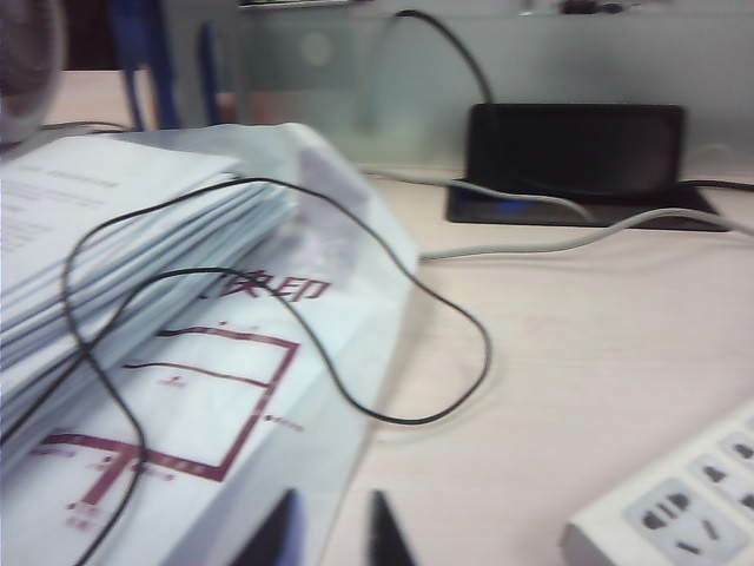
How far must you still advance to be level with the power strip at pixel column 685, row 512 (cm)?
7.9
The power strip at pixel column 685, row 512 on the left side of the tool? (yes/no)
No.
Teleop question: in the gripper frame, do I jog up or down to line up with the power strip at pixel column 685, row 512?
down
